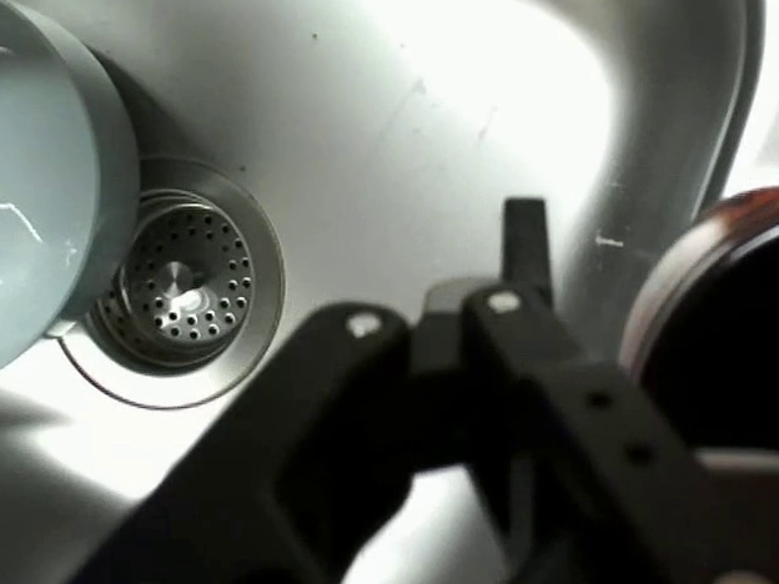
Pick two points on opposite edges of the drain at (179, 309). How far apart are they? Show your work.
True size ≈ 11.6 cm
Edges: (136, 403), (237, 186)
Size in pixels = √((237 − 136)² + (403 − 186)²) = 239 px
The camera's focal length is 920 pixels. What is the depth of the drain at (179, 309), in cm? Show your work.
Depth = focal length × true size / size in pixels = 920 × 11.6 / 239 = 44.7 cm
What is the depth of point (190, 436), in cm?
43.6
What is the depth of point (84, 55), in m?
0.403
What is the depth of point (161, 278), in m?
0.438
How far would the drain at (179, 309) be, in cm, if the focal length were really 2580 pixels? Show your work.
Depth = focal length × true size / size in pixels = 2580 × 11.6 / 239 = 125.2 cm
